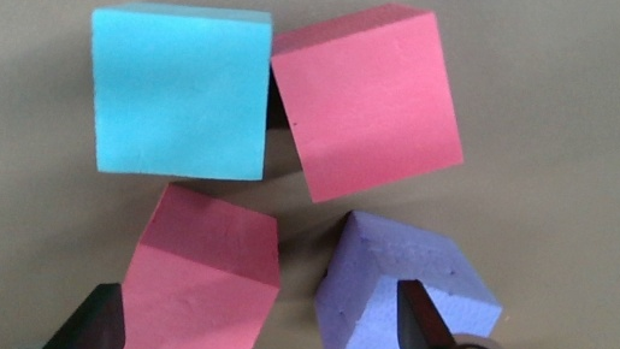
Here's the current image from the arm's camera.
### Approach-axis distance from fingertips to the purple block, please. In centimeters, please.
3.9 centimeters.

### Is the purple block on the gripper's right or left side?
Right.

